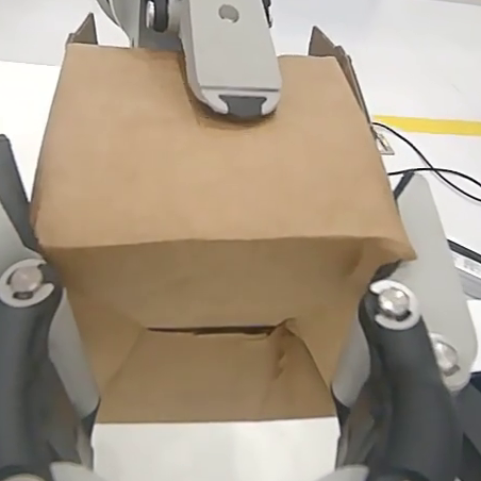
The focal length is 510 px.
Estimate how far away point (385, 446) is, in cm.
6.8
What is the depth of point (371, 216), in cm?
10.1
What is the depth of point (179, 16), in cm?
14.4
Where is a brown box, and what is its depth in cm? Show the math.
Location: (211, 182)
Opposite edges: (32, 227), (403, 227)
Size in pixels = 403 - 32 = 371 px
Actual size ≈ 7.2 cm
Depth = focal length × actual size / size in pixels = 510 × 7.2 / 371 = 9.9 cm
